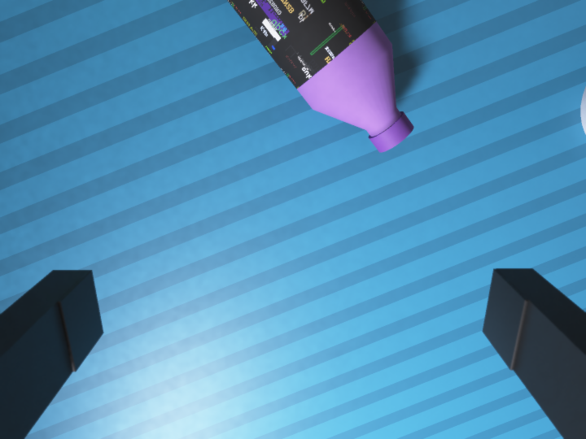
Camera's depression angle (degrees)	75
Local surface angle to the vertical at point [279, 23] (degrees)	52
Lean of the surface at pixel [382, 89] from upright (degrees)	56
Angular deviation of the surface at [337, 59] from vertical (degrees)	77
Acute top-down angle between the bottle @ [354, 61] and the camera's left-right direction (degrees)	50
